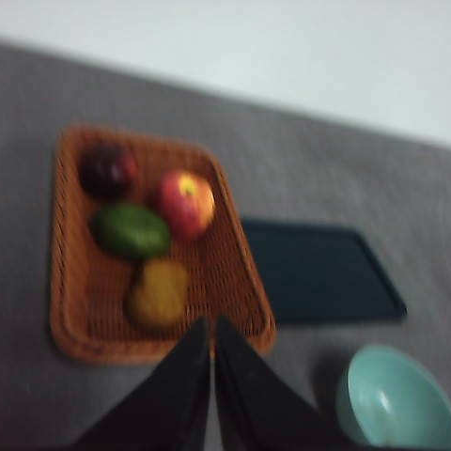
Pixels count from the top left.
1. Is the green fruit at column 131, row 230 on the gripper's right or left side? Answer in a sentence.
The lateral correction needed for the green fruit at column 131, row 230 is to the left.
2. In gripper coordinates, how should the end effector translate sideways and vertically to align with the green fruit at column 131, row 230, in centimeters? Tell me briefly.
Shift 8cm to the left and 8cm down.
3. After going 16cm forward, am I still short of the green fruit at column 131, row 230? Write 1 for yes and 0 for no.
1
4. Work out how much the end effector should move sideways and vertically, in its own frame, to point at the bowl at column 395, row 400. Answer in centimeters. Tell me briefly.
Move the gripper 19cm to the right and 26cm down.
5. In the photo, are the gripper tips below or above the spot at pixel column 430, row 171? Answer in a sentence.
The gripper tips appear below the spot at pixel column 430, row 171 in the photo.
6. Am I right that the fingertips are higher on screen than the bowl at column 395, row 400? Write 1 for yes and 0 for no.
1.
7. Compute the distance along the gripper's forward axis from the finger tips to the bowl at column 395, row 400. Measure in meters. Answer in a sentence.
The bowl at column 395, row 400 lies ahead of the gripper tips, along the gripper axis, by 0.25m.
